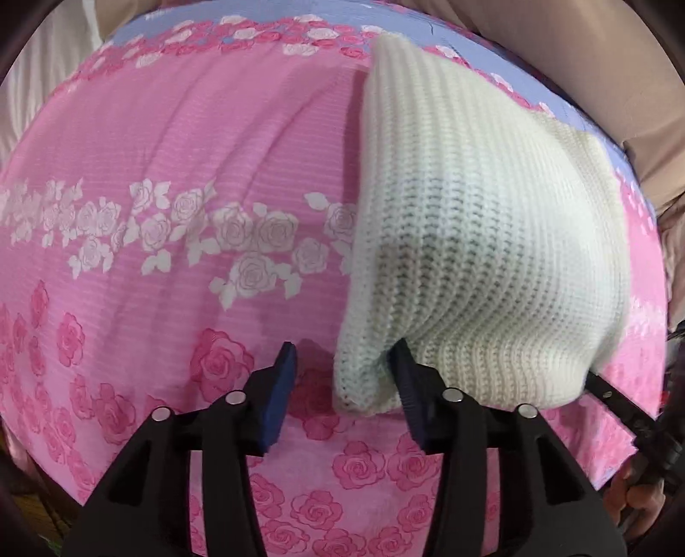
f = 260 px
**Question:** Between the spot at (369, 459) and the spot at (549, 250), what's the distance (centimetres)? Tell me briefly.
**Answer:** roughly 13.9 centimeters

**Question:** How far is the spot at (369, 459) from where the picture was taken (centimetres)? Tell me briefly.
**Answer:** Close to 12.2 centimeters.

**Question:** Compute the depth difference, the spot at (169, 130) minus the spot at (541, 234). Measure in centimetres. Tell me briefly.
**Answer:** The spot at (169, 130) sits 5.4 centimeters further back.

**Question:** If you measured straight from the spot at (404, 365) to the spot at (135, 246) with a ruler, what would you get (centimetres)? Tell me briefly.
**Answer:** Estimated: 16.0 centimeters.

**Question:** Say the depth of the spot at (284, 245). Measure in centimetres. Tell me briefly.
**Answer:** About 13.9 centimeters from the camera.

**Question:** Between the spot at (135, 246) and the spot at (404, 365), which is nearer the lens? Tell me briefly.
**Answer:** The closer one is the spot at (404, 365).

